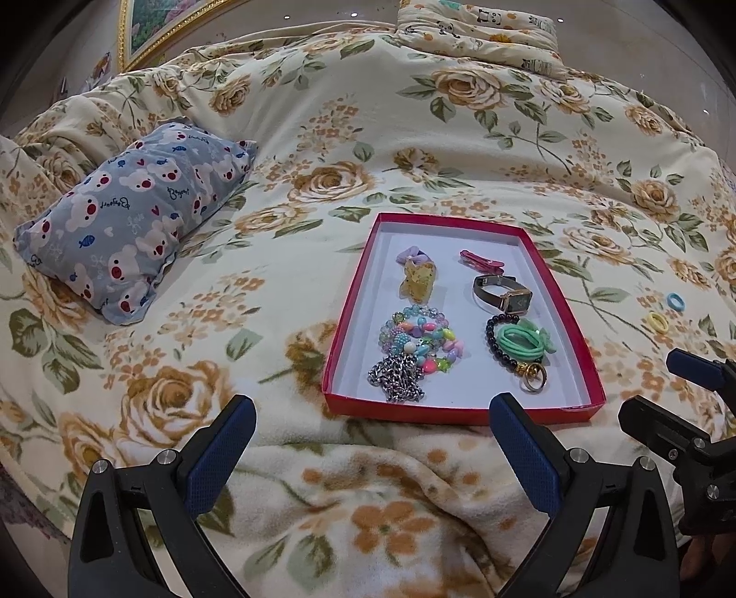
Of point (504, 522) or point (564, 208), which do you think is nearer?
point (504, 522)

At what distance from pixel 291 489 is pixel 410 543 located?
0.086 metres

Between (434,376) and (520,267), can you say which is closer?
(434,376)

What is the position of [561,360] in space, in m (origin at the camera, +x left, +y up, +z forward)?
(-0.174, -0.042, 0.217)

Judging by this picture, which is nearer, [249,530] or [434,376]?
[249,530]

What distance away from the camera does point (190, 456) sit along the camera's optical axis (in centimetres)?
6.3

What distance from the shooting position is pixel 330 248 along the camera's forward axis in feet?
1.314

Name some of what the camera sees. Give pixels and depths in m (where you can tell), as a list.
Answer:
- silver chain (396, 376)
- ring (533, 380)
- green hair tie (528, 343)
- bright bead bracelets (421, 335)
- red tray (460, 416): 0.170 m
- watch (503, 292)

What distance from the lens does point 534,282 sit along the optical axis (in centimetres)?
30.5

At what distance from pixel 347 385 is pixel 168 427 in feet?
0.622

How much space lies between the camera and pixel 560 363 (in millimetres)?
215

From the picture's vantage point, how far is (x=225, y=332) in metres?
0.296

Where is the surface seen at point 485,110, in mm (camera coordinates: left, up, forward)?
(-256, 463, 480)

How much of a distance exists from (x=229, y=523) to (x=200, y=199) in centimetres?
59.4

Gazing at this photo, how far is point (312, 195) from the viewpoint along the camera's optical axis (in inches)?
22.00

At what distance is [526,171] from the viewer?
523 millimetres

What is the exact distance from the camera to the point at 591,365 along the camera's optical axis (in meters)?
0.182

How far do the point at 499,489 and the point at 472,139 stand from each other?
63.8cm
